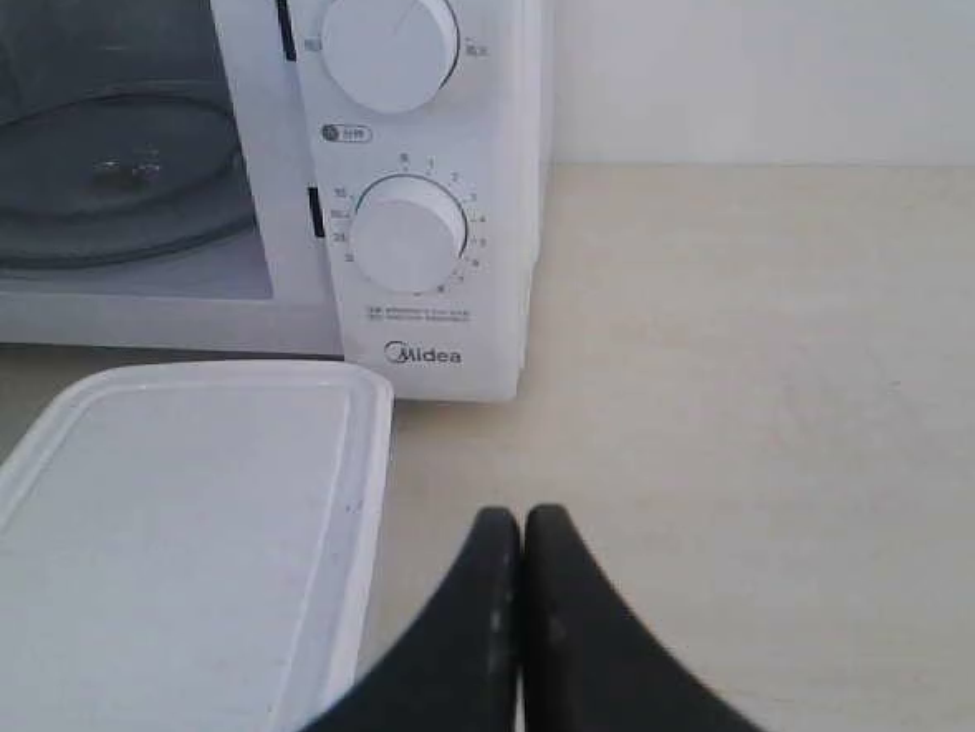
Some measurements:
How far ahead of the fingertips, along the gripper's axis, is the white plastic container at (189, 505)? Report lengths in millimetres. about 147 mm
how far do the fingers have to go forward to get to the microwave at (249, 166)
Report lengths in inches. about 10.5 in
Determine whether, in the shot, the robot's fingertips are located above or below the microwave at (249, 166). below
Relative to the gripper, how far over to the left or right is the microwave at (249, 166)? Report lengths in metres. 0.119 m to the left
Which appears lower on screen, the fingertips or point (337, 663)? point (337, 663)
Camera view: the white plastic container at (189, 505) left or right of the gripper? left
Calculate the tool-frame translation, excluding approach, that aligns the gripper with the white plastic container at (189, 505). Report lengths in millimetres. 115 mm to the left; 79 mm down
